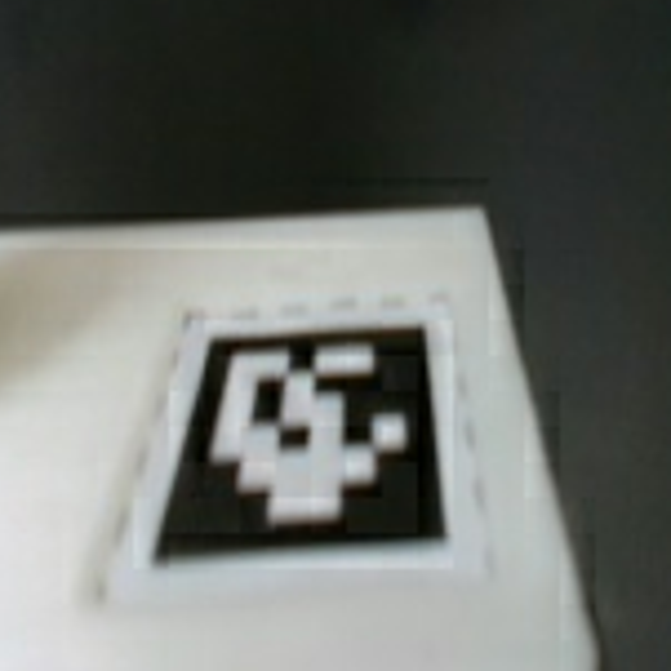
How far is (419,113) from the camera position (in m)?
0.125

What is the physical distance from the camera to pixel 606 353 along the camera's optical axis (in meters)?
0.134

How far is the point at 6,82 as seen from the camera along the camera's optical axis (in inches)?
5.06

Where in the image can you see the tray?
(64,588)

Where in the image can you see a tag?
(299, 442)

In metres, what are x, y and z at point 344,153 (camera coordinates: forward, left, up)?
(0.128, -0.002, 0.019)

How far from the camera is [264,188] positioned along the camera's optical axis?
0.130 metres

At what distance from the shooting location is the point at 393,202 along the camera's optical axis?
0.129 m

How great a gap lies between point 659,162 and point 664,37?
0.013m

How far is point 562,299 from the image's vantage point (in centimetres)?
13.2

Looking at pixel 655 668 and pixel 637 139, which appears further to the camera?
pixel 655 668

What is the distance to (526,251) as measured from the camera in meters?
0.130

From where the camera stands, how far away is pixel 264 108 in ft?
0.415

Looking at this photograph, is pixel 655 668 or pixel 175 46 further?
pixel 655 668

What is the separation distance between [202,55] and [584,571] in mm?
97

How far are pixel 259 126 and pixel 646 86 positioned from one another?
0.070 metres

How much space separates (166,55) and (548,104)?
68 millimetres

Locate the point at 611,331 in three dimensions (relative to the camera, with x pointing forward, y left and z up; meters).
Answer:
(0.133, -0.053, 0.000)
